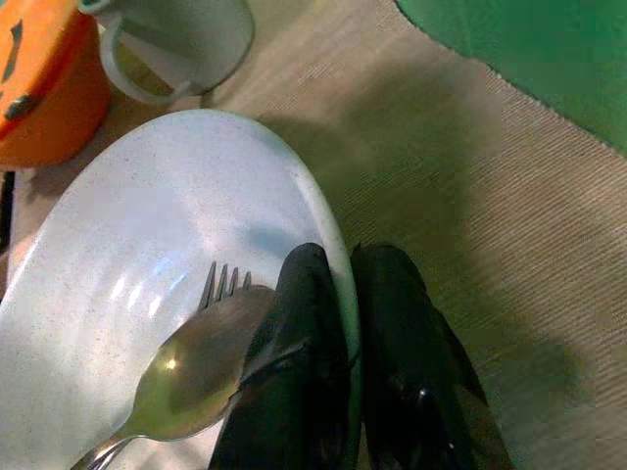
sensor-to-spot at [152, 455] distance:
13.9 cm
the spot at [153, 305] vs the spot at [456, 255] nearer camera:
The spot at [456, 255]
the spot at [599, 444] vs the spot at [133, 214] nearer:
The spot at [599, 444]
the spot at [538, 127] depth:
12.9 cm
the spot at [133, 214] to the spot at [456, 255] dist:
12.2 cm
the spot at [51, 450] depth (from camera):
14.7 cm
